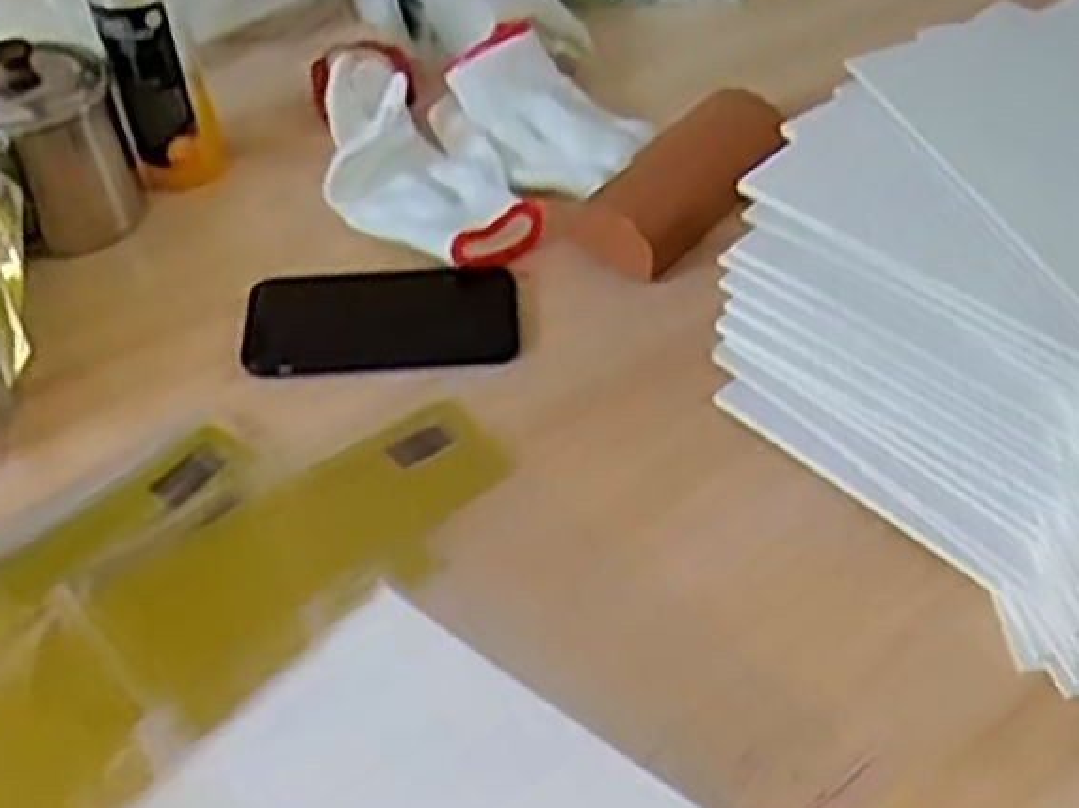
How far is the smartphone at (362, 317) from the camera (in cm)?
77.0
